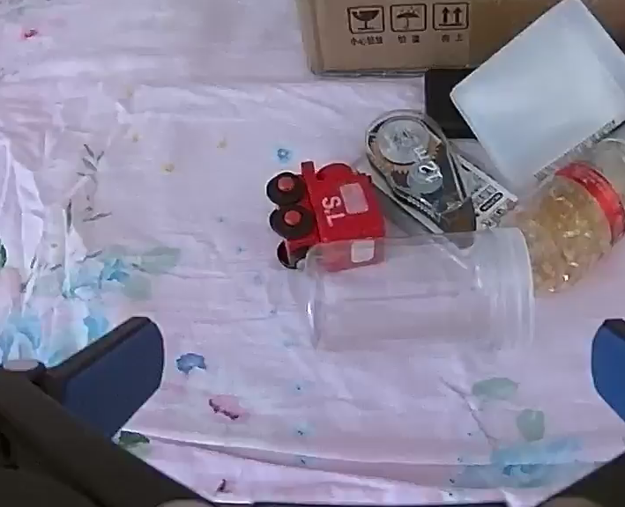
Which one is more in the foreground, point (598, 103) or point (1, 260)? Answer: Point (598, 103).
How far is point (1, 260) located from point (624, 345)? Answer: About 32.6cm.
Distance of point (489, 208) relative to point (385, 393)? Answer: About 10.5cm.
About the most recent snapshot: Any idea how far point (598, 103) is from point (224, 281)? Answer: About 20.1cm.
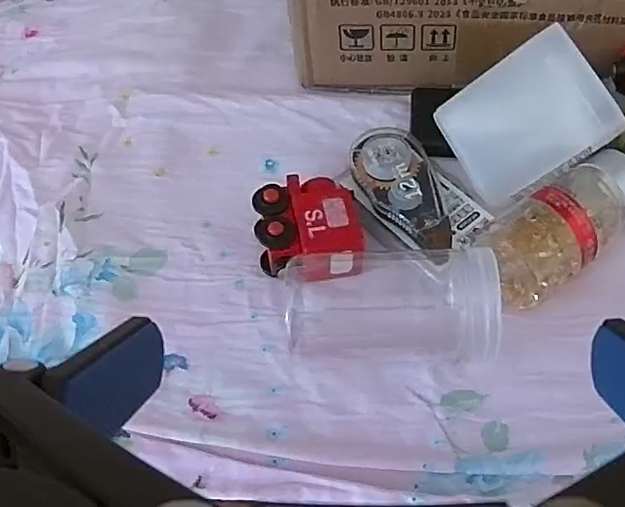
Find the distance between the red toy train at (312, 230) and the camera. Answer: About 31.4cm.
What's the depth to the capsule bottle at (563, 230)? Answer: About 28.3cm.
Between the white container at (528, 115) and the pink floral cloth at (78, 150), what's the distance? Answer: About 26.6cm.
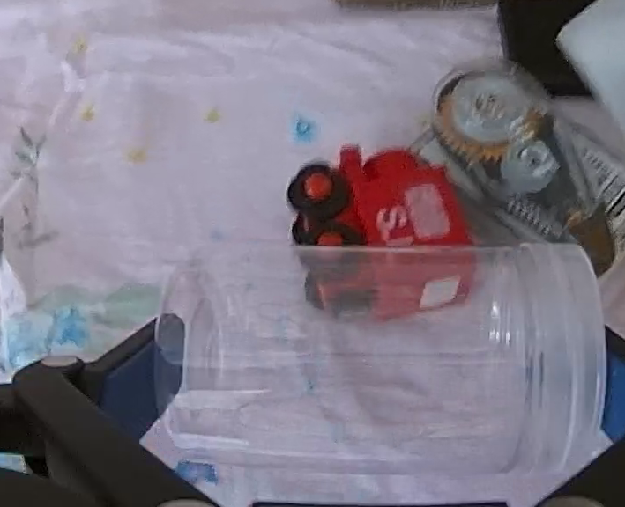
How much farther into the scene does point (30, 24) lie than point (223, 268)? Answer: About 15.7cm.
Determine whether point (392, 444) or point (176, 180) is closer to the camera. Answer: Point (392, 444).
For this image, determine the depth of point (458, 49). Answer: About 25.1cm.
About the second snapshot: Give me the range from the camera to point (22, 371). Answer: About 10.1cm.
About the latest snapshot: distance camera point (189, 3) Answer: About 28.1cm.
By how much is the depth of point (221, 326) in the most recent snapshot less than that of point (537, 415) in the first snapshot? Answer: 13.1cm.
